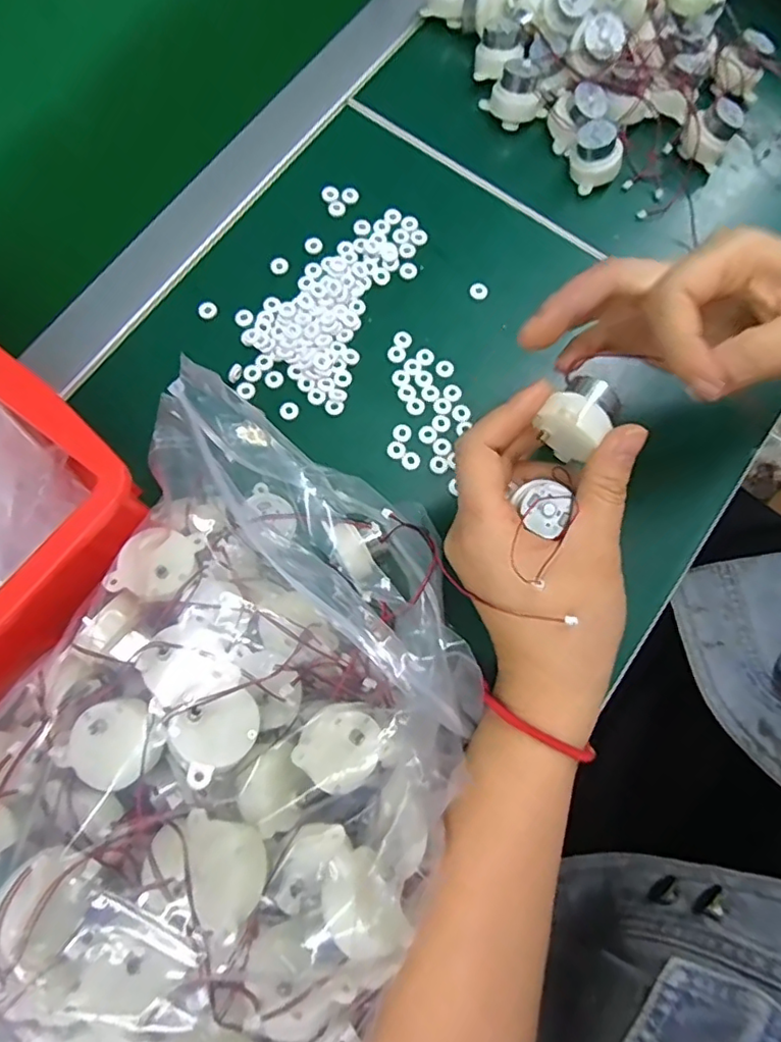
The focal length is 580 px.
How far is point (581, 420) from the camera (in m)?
0.23
